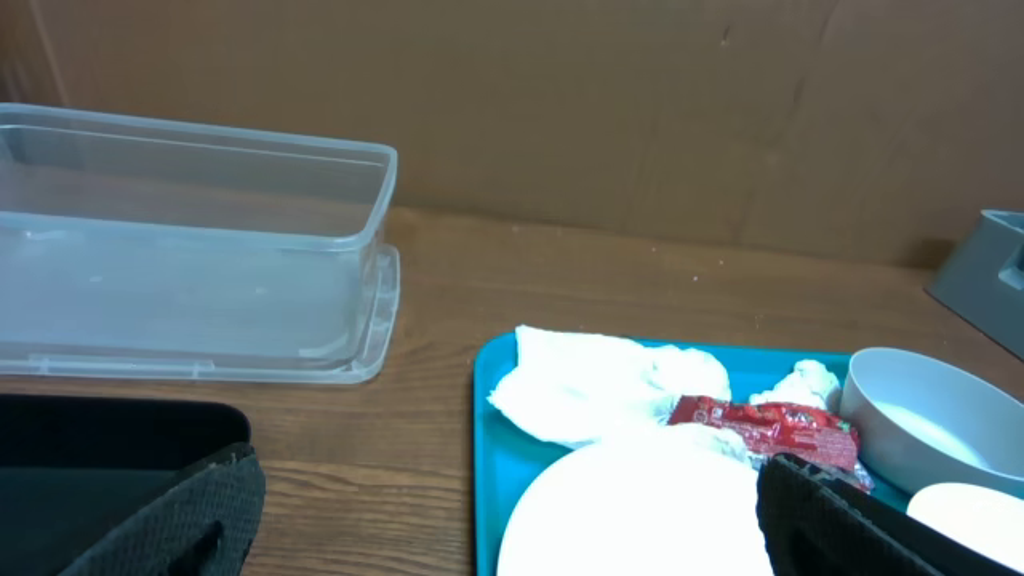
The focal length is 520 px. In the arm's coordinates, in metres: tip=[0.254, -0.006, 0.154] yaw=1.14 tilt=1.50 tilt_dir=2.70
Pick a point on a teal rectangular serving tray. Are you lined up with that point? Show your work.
Teal rectangular serving tray: pixel (514, 456)
Going straight down, the gripper lands: below the picture
Error right in the picture ≈ 0.026 m
Error up in the picture ≈ 0.149 m
Picture right, in the arm's axes = (cos(yaw), sin(yaw)) = (cos(1.14), sin(1.14)) = (0.418, 0.909)
Picture up, in the arm's axes = (-sin(yaw), cos(yaw)) = (-0.909, 0.418)
Move = error right · picture right + error up · picture up = 0.026 · (0.418, 0.909) + 0.149 · (-0.909, 0.418) = (-0.125, 0.086) m
New position = tip + move = (0.254, -0.006) + (-0.125, 0.086) = (0.129, 0.080) m
Distance to move = √((-0.125)² + 0.086²) = 0.152 m
Lined up (within 0.02 m)? 0.152 ≥ 0.02, so no
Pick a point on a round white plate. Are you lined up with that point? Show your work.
Round white plate: pixel (637, 509)
Going straight down, the gripper lands: below the picture
Error right in the picture ≈ 0.091 m
Error up in the picture ≈ 0.116 m
Picture right, in the arm's axes = (cos(yaw), sin(yaw)) = (cos(1.14), sin(1.14)) = (0.418, 0.909)
Picture up, in the arm's axes = (-sin(yaw), cos(yaw)) = (-0.909, 0.418)
Move = error right · picture right + error up · picture up = 0.091 · (0.418, 0.909) + 0.116 · (-0.909, 0.418) = (-0.067, 0.131) m
New position = tip + move = (0.254, -0.006) + (-0.067, 0.131) = (0.187, 0.125) m
Distance to move = √((-0.067)² + 0.131²) = 0.147 m
Lined up (within 0.02 m)? 0.147 ≥ 0.02, so no
